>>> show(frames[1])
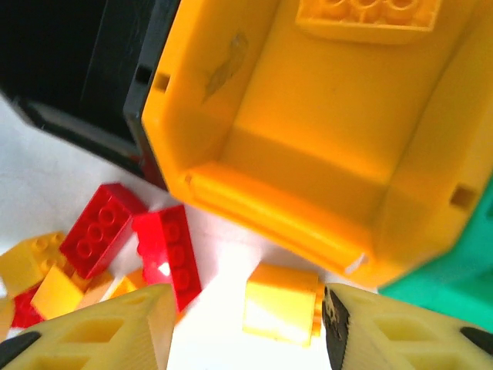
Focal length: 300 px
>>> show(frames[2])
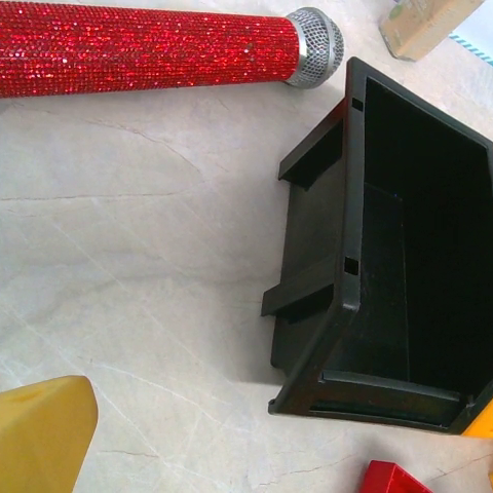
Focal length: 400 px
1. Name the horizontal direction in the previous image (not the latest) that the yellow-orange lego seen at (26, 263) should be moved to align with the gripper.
right
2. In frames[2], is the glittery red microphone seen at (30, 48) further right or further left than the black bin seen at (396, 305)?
left
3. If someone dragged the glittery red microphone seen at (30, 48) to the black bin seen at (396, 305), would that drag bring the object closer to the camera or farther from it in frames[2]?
farther
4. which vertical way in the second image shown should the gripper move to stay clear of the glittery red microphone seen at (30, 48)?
down
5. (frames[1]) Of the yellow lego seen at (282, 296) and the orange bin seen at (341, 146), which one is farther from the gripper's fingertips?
orange bin
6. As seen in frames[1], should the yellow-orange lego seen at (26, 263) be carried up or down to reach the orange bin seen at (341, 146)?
up
